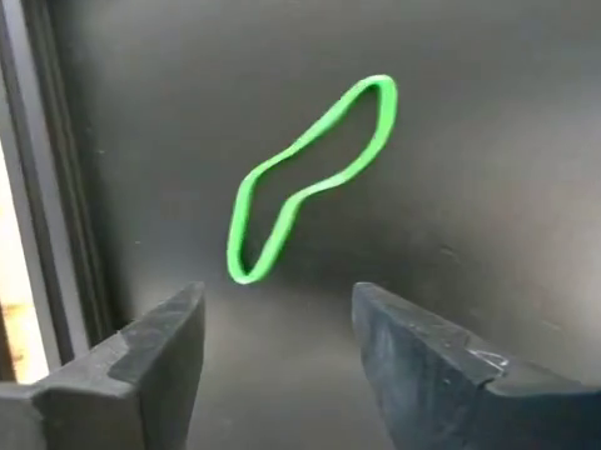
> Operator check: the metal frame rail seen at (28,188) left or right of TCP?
left
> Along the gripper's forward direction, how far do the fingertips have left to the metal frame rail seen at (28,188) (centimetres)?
5.3
